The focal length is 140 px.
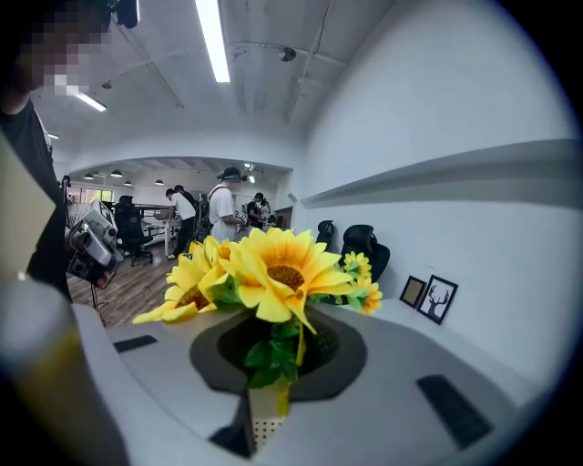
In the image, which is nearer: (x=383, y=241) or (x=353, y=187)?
(x=383, y=241)

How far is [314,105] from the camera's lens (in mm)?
1729

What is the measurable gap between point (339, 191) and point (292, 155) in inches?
63.71

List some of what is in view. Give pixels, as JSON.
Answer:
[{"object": "blooms", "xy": [272, 272]}, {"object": "stems", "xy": [290, 359]}]

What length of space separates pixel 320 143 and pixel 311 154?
1.205 ft

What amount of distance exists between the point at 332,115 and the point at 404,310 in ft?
6.595

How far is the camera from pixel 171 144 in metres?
2.049

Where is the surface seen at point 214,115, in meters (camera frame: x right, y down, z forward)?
(-1.418, -2.339, 2.074)

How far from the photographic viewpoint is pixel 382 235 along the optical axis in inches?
32.55

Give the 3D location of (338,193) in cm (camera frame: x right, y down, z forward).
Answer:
(56.7, -41.7, 140.0)

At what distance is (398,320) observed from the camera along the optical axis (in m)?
0.431

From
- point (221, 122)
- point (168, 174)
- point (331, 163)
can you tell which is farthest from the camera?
point (168, 174)

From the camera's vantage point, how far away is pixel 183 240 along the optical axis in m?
2.513

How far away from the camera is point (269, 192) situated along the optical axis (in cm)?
434.0

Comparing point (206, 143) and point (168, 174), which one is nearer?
point (206, 143)

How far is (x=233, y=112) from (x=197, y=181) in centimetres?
279.6

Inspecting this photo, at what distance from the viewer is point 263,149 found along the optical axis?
237.5 centimetres

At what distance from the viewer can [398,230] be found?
0.699 metres
